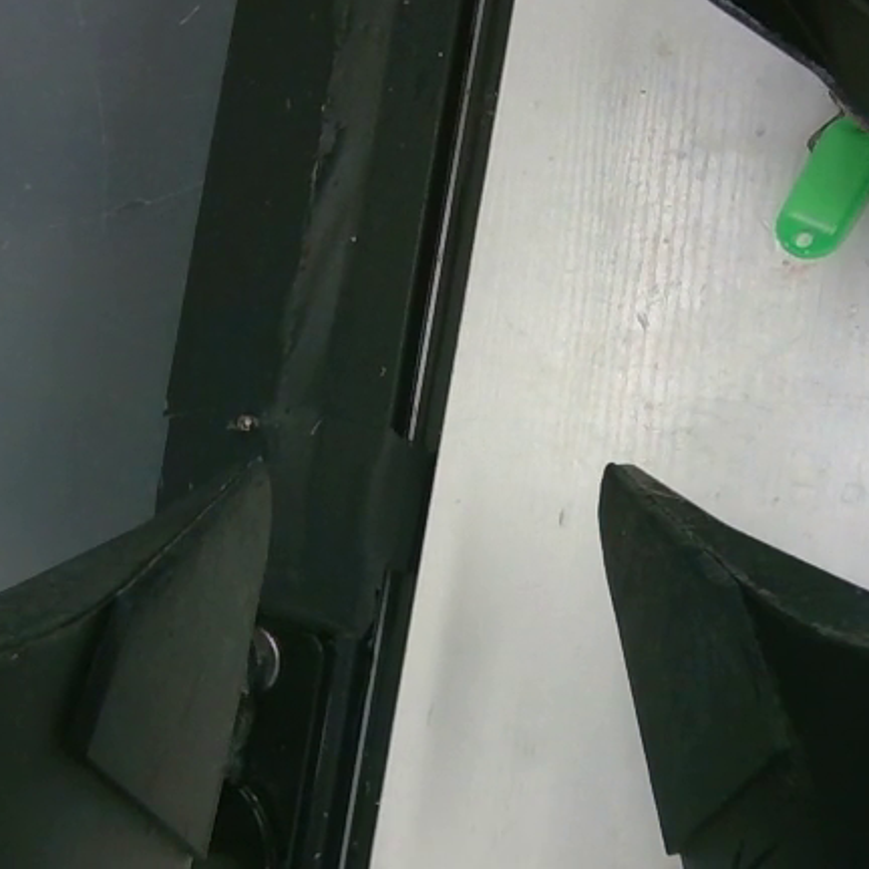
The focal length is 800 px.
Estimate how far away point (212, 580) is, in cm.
11.5
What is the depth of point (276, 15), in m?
0.394
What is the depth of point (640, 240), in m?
0.298
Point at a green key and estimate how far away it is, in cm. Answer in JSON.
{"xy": [823, 206], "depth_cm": 26.4}
